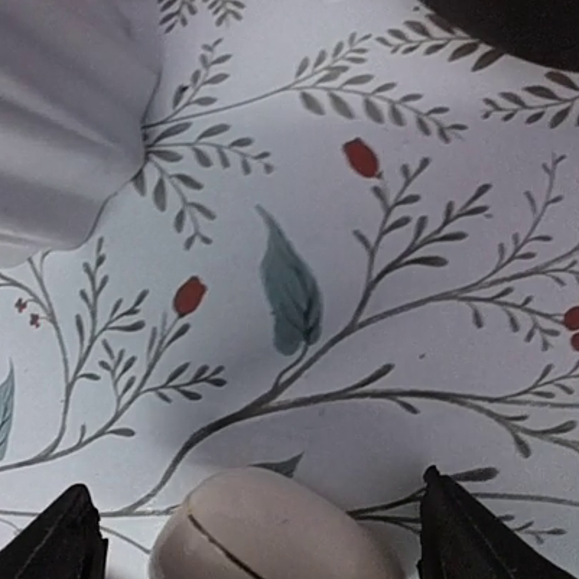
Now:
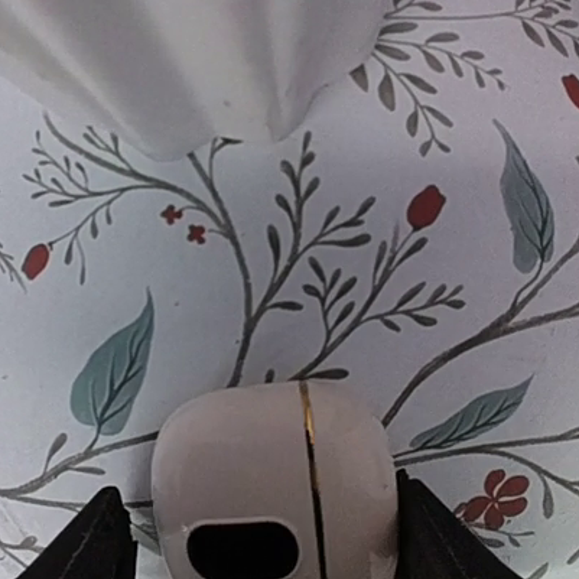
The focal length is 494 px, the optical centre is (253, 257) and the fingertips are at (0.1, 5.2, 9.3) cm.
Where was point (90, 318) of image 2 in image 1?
out of view
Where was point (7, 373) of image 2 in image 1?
out of view
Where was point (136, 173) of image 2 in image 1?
[0, 275]
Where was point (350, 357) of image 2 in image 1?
[135, 420]
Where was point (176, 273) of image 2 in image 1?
[25, 348]
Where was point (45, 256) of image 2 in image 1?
out of view
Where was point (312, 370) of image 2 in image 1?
[110, 427]
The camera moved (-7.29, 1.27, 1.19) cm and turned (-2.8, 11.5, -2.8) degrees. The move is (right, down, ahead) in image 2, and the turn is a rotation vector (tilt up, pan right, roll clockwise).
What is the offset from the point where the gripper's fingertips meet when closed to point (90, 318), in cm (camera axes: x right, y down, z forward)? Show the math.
In image 1: out of view, so can't triangulate
Estimated depth ≈ 10.0 cm
Right of the camera = (x - centre x) × depth / focal length = (90 - 253) × 10.0 / 494 = -3.3 cm
Down from the camera = (y - centre y) × depth / focal length = (318 - 257) × 10.0 / 494 = 1.2 cm
From the fingertips = (right, down, depth) - fingertips = (-3.3, 1.2, 10.0) - (0.1, 5.2, 9.3) = (-3.4, -4.0, 0.7) cm
Between the fingers? no
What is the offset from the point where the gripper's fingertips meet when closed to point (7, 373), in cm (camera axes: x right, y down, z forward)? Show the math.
In image 1: out of view, so can't triangulate
Estimated depth ≈ 10.1 cm
Right of the camera ≈ -5.6 cm
Down from the camera ≈ 2.6 cm
From the fingertips = (right, down, depth) - fingertips = (-5.6, 2.6, 10.1) - (0.1, 5.2, 9.3) = (-5.7, -2.6, 0.8) cm
Between the fingers? no
